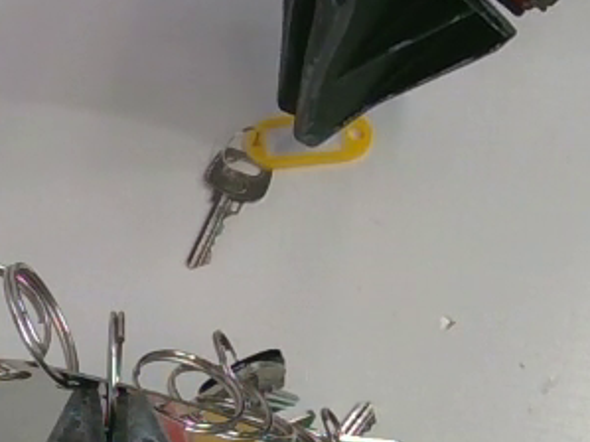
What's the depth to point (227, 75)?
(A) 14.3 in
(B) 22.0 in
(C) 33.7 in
A
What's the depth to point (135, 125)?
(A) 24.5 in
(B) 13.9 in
B
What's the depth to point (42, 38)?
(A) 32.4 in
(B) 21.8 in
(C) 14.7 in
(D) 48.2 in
C
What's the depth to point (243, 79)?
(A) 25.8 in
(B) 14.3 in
B
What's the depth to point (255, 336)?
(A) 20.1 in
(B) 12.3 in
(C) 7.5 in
B
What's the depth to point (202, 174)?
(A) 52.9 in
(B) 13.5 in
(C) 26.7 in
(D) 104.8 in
B
